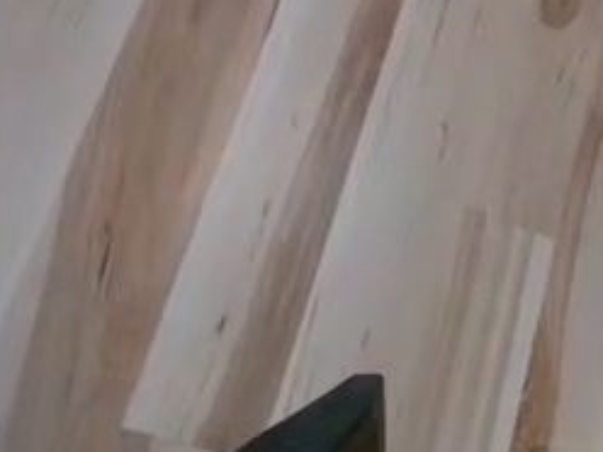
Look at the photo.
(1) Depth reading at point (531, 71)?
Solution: Depth: 12.6 inches.
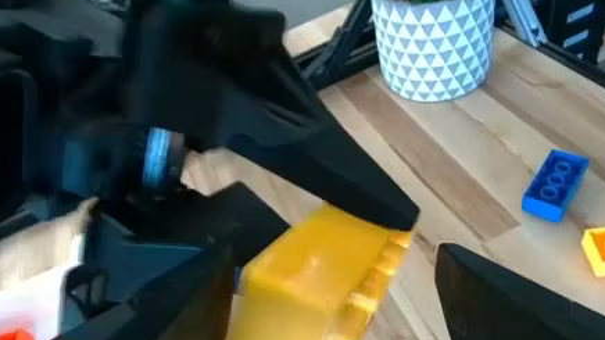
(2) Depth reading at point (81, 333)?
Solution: Depth: 2.5 inches.
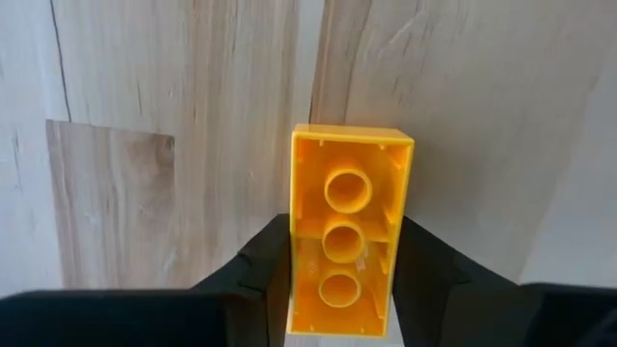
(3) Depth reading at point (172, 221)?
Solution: Depth: 4.4 inches.
